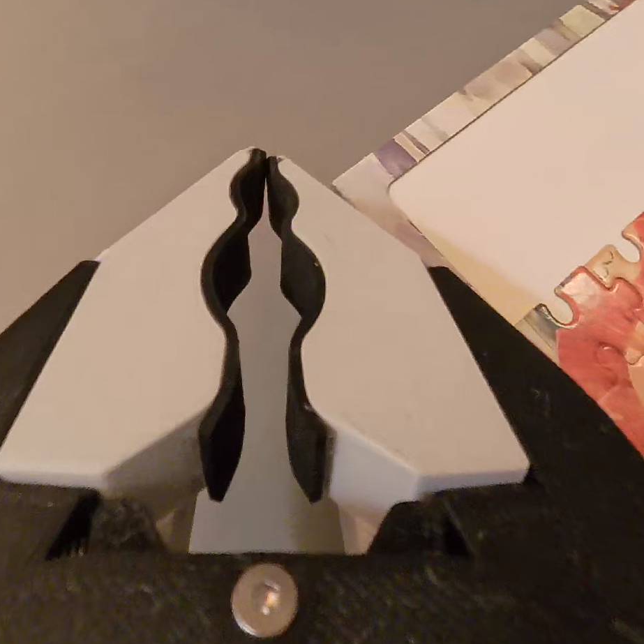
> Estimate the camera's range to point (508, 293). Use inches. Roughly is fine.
around 8 inches
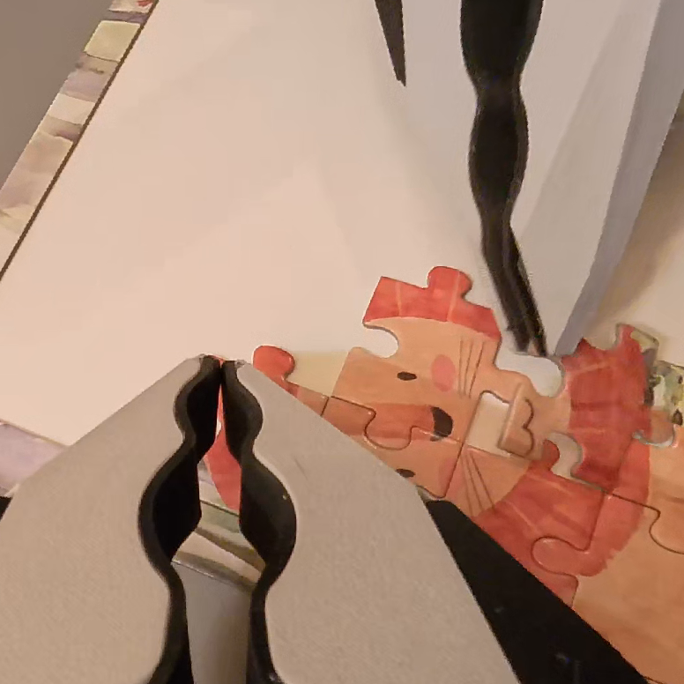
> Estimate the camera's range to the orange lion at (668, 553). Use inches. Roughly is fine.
around 6 inches
